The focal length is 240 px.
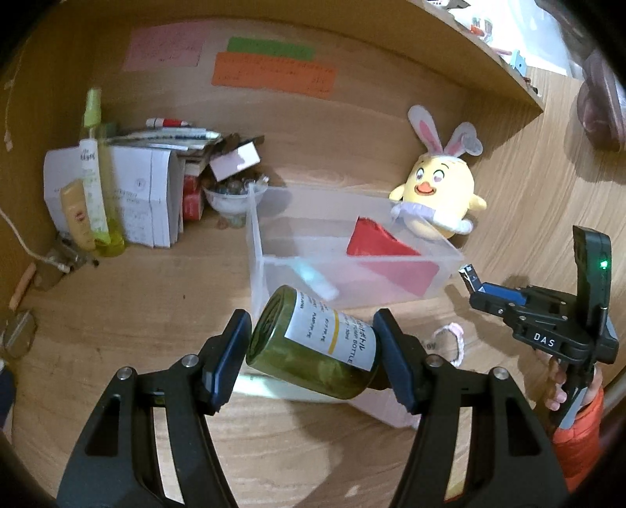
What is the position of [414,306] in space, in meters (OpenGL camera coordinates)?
(0.132, -0.070, -0.289)

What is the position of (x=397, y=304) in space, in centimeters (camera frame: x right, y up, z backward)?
(10.7, -6.6, -28.6)

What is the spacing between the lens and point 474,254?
1.405 ft

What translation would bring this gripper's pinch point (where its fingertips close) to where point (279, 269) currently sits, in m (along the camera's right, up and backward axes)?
(-0.027, 0.022, -0.064)

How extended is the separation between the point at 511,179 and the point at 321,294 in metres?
0.42

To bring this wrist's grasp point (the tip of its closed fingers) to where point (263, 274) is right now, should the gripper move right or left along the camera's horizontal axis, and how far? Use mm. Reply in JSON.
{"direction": "left", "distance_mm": 40}

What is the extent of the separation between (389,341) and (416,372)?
0.02 m

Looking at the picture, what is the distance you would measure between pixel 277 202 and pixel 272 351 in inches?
10.61

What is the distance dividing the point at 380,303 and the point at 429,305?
8.0 cm

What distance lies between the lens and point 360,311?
0.27 meters

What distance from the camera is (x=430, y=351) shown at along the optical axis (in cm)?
23.1

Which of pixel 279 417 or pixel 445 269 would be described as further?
pixel 445 269

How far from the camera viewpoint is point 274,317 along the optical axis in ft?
0.30

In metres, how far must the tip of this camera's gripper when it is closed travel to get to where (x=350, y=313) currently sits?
0.14

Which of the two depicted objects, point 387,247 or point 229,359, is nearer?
point 229,359

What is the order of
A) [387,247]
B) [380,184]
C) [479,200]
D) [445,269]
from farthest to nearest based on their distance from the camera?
1. [380,184]
2. [479,200]
3. [387,247]
4. [445,269]

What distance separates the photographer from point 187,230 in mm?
327

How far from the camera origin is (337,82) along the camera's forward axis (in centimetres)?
35.0

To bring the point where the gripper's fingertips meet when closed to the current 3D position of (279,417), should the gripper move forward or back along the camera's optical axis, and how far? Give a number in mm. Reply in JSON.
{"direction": "forward", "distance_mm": 23}

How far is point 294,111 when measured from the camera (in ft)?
1.21

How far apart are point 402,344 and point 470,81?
0.53 meters

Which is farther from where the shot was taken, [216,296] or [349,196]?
[349,196]

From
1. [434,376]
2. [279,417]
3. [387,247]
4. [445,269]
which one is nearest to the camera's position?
[434,376]

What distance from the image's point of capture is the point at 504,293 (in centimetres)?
19.8

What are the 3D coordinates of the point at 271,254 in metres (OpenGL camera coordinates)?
(-0.056, -0.003, -0.319)

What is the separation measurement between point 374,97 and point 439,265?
335mm

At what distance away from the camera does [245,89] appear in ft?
1.06
